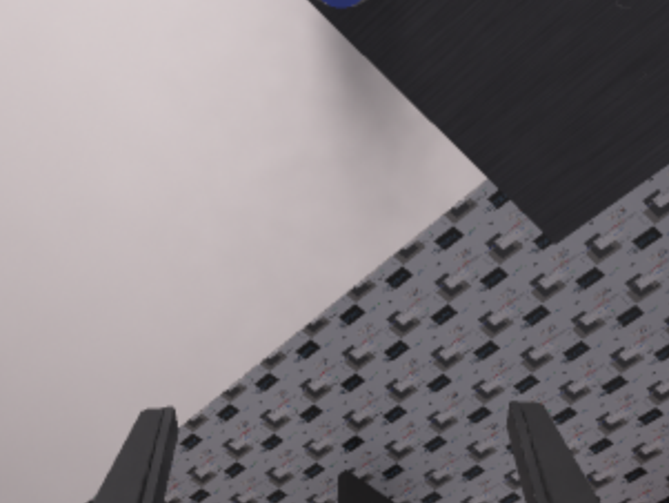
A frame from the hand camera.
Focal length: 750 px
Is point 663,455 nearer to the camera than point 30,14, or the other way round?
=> point 30,14
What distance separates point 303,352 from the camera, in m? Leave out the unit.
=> 1.87
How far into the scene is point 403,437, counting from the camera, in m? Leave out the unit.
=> 2.03
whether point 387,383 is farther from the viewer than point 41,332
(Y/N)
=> Y
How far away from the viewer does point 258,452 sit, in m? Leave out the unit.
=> 2.08
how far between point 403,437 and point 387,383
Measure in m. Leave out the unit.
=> 0.19
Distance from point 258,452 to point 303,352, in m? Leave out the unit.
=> 0.38
